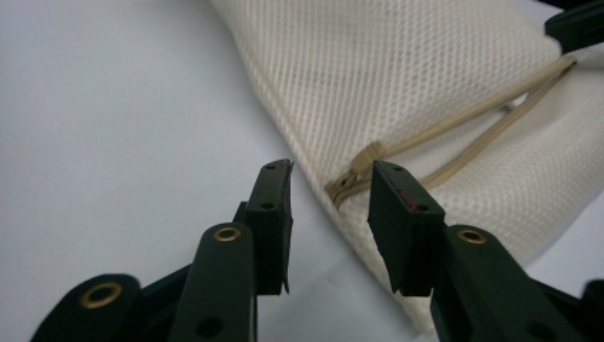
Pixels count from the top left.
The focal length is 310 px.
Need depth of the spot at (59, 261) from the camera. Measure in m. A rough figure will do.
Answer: 0.13
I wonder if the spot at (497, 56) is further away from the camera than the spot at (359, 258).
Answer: yes
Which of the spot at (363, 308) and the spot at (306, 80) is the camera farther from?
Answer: spot at (306, 80)
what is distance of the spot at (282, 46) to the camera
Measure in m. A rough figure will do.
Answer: 0.18
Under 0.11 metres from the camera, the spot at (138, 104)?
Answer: no
